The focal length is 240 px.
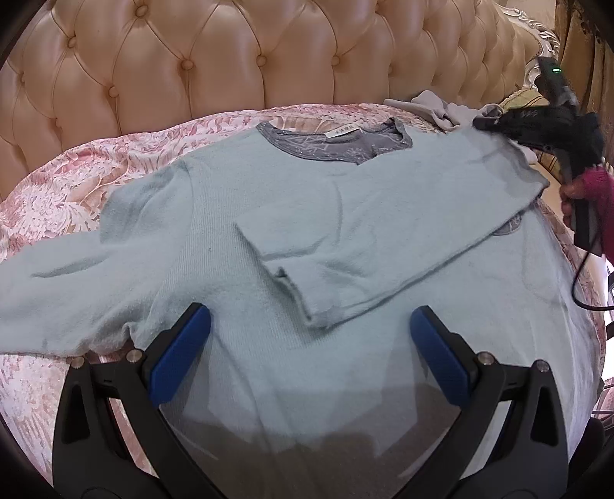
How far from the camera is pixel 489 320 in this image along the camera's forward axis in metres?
0.10

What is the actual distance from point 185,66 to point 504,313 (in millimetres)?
472

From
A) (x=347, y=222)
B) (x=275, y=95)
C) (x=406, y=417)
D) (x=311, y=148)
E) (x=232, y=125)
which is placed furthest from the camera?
(x=275, y=95)

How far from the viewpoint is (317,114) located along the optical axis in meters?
0.27

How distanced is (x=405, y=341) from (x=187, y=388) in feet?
0.33

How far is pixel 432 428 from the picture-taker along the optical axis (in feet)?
0.24

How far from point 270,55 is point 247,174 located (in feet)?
0.96

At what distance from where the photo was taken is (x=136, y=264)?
10.9 centimetres

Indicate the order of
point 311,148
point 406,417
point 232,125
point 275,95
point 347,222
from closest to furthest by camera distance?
point 406,417 → point 347,222 → point 311,148 → point 232,125 → point 275,95

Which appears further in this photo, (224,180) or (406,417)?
(224,180)

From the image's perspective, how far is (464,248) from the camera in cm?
12.7

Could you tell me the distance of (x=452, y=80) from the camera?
0.39 metres

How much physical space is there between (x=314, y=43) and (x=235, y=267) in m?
0.39

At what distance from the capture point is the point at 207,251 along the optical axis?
0.373 feet

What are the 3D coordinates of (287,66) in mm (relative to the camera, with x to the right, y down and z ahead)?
(-33, -304, 310)

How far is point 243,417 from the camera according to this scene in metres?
0.08

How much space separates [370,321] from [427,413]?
0.05 m

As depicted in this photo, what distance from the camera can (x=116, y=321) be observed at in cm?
8.8

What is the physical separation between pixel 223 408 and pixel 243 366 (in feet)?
0.07

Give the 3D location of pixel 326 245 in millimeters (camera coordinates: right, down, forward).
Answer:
(10, -2, 118)

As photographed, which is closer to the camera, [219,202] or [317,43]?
[219,202]

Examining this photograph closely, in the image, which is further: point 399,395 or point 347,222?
point 347,222

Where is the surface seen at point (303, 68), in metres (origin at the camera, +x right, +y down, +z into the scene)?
(-0.007, -0.307, 0.319)
